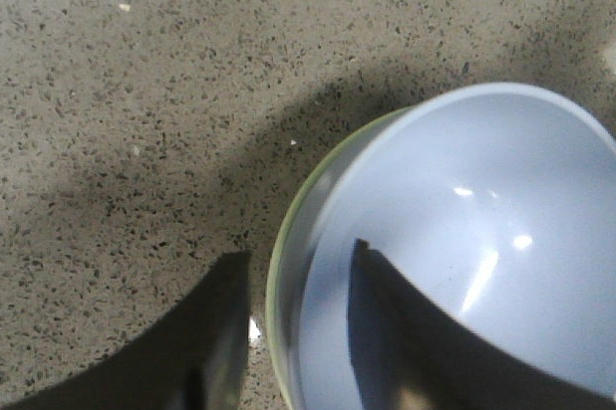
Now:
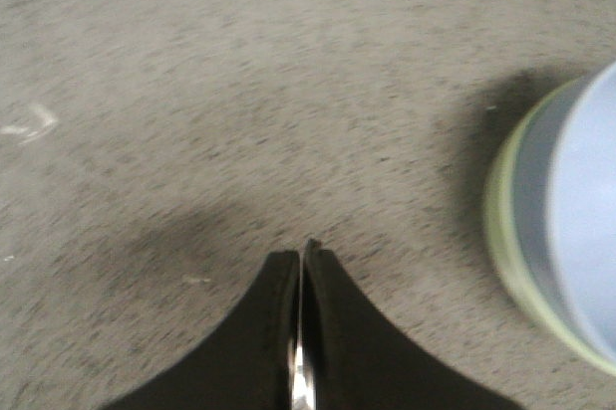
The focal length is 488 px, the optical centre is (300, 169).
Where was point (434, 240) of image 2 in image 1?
hidden
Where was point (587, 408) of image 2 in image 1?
out of view
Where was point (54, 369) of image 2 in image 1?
out of view
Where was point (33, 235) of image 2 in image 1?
out of view
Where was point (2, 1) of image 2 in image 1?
out of view
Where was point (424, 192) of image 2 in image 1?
hidden
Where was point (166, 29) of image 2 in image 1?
out of view
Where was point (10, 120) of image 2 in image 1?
out of view
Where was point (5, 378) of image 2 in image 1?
out of view
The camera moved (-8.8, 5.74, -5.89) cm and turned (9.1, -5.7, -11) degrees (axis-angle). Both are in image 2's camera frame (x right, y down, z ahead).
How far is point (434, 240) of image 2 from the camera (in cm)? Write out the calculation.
Same point in image 1: hidden, so can't triangulate
Depth by eye ≈ 24.9 cm
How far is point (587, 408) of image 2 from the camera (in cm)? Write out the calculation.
Same point in image 1: out of view, so can't triangulate
Depth by eye ≈ 24.2 cm
